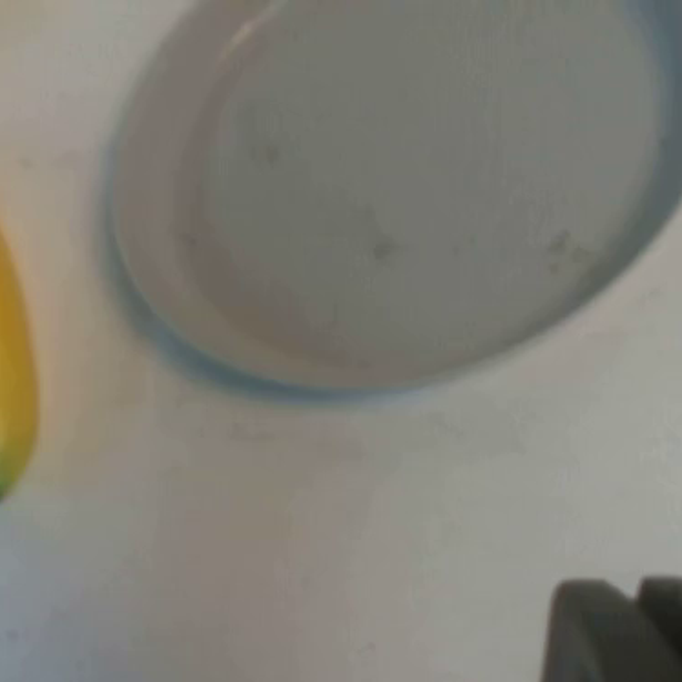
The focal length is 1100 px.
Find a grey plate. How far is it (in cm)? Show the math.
Pixel: (371, 192)
Opposite edges: (113, 194), (681, 194)
Size in the image = 681 - 113 = 568 px
True size ~ 18.6 cm
Depth = focal length * true size / size in the image = 1100 * 18.6 / 568 = 36.0 cm
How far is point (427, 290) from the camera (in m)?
0.35
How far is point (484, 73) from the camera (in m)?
0.37
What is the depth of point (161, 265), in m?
0.39
